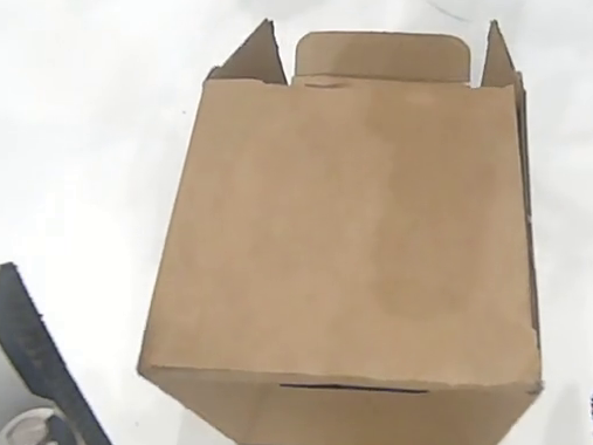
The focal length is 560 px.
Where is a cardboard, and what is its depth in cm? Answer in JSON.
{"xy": [343, 293], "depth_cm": 11.2}
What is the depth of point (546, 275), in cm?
20.5
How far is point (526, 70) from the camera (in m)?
0.249
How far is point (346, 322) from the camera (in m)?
0.109
